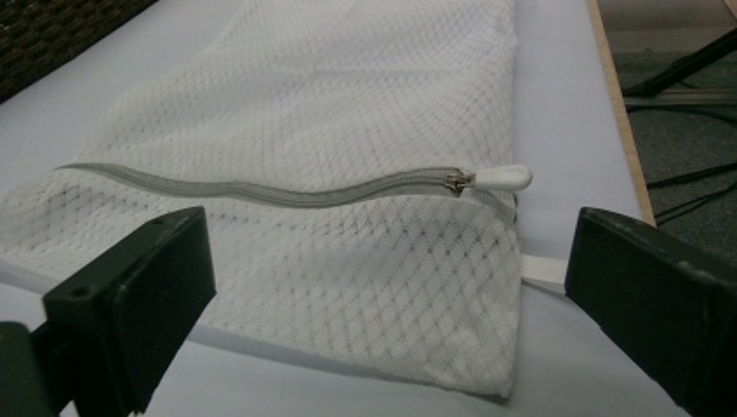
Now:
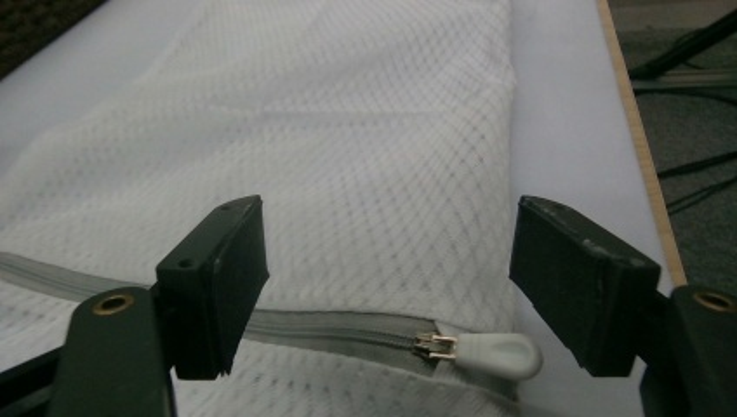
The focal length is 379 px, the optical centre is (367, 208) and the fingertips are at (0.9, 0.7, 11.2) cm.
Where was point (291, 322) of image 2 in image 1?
[349, 194]
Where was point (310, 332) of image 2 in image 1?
[366, 192]
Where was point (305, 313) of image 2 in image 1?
[361, 186]
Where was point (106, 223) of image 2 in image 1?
[189, 148]
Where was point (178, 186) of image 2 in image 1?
[247, 122]
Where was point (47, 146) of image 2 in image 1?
[136, 95]
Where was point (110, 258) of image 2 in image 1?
[196, 169]
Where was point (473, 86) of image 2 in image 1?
[484, 48]
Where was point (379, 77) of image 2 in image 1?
[408, 46]
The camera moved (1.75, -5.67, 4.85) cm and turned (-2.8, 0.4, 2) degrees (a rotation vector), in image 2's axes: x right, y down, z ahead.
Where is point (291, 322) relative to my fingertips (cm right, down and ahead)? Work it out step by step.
In image 1: (349, 194)
Lens distortion: small
Corrected for the turn = (349, 194) rotated by (2.8, -0.4, -2) degrees = (345, 176)
Shift in y = 176 - 322 = -146 px
Pixels from centre = 176 - 208 = -32 px
Depth = (focal length * move down - pixels from centre * move ahead) / shift = (379 * (-5.67) - (-32) * 4.85) / (-146) = (-2148.93 - (-155.2)) / (-146) = -1993.73 / (-146) = 13.7 cm
Right of the camera = (x - centre x) * depth / focal length = (291 - 367) * 13.7 / 379 = -2.7 cm
Down from the camera = (y - centre y) * depth / focal length = (322 - 208) * 13.7 / 379 = 4.1 cm
Offset = (right, down, depth) - fingertips = (-2.7, 4.1, 13.7) - (0.9, 0.7, 11.2) = (-3.6, 3.4, 2.5) cm
If I closed now, would that point be between the fingertips? no
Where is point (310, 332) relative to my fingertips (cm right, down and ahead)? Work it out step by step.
In image 1: (366, 192)
Lens distortion: small
Corrected for the turn = (366, 192) rotated by (2.8, -0.4, -2) degrees = (362, 173)
Shift in y = 173 - 332 = -159 px
Pixels from centre = 173 - 208 = -35 px
Depth = (focal length * move down - pixels from centre * move ahead) / shift = (379 * (-5.67) - (-35) * 4.85) / (-159) = (-2148.93 - (-169.75)) / (-159) = -1979.18 / (-159) = 12.4 cm
Right of the camera = (x - centre x) * depth / focal length = (310 - 367) * 12.4 / 379 = -1.9 cm
Down from the camera = (y - centre y) * depth / focal length = (332 - 208) * 12.4 / 379 = 4.1 cm
Offset = (right, down, depth) - fingertips = (-1.9, 4.1, 12.4) - (0.9, 0.7, 11.2) = (-2.8, 3.4, 1.2) cm
If I closed now, would that point be between the fingertips? no
